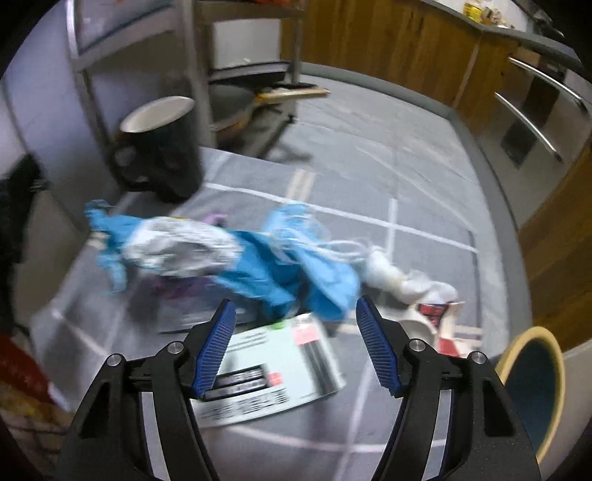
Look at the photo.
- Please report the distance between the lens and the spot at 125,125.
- 16.2 centimeters
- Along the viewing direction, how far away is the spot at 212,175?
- 27.6 centimeters
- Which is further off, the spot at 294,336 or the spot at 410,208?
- The spot at 410,208
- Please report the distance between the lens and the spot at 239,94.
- 45.3 centimeters
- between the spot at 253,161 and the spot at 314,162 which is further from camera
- The spot at 314,162
